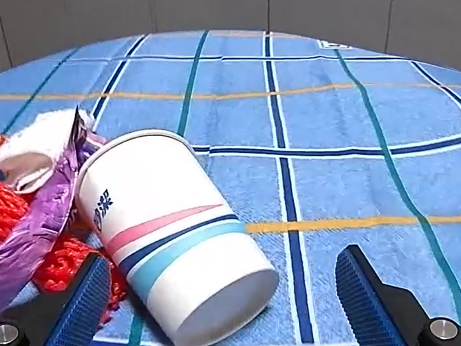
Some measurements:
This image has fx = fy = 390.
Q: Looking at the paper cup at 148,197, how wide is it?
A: 5.3 centimeters
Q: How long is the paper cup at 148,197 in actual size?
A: 10.3 centimeters
